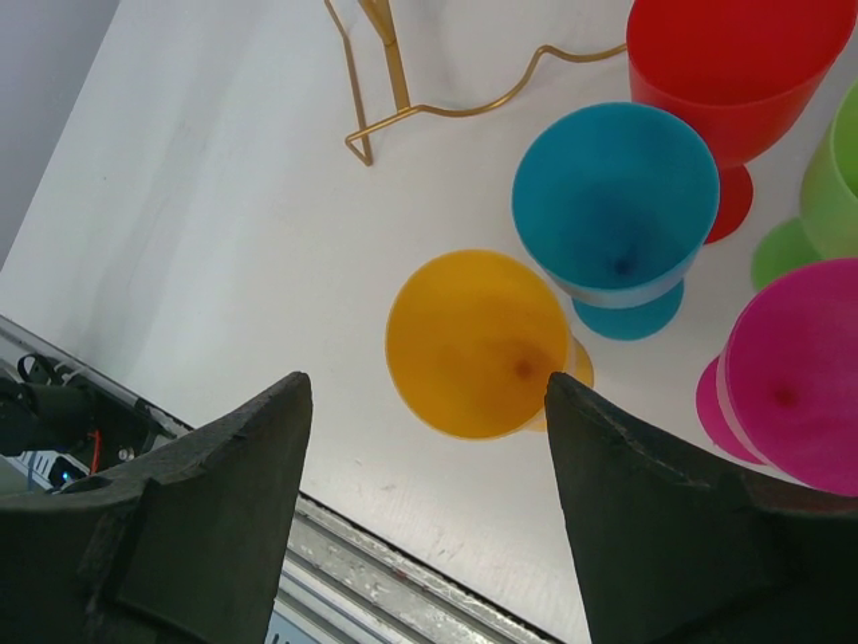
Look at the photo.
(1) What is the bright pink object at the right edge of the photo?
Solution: It is a pink cup with a round foot, like a plastic goblet.
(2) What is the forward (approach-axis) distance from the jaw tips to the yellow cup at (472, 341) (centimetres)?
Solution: 9.2 centimetres
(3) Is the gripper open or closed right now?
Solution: The gripper is open, with a wide gap between its two dark fingers.
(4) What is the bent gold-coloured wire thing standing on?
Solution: It is standing on the white tabletop.
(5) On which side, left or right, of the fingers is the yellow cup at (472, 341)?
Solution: right
